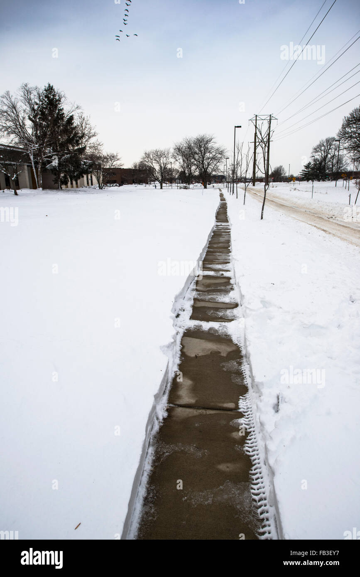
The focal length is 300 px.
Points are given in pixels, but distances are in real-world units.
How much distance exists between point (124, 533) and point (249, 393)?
5.62 feet

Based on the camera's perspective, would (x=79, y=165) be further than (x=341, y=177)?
No

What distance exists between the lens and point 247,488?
2.15 m

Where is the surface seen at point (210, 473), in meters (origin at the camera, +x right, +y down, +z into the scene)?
(0.22, 1.37, 2.24)

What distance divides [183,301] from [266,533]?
3760 millimetres

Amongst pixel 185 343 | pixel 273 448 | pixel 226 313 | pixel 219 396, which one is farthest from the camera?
pixel 226 313

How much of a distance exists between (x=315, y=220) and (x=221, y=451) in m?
15.6

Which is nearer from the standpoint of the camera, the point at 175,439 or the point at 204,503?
the point at 204,503

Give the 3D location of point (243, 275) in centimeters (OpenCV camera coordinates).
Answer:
(134, -29, 641)

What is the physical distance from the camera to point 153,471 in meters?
2.27

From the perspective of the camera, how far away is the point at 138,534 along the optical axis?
1851mm

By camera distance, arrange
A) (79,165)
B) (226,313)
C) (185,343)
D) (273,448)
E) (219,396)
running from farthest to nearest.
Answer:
(79,165) > (226,313) > (185,343) > (219,396) > (273,448)

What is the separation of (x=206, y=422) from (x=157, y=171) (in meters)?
67.5

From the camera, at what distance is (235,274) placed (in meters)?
6.71

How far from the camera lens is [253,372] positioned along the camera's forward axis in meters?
3.24

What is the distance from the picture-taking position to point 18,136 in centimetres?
3139

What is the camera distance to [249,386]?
3.21m

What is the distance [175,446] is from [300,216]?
17482 millimetres

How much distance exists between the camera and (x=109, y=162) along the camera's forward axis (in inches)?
1924

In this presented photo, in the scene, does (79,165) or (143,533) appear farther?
(79,165)

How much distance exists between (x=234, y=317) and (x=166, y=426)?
2.37 meters

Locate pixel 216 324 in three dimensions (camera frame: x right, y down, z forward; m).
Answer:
(0.55, 0.54, 4.53)
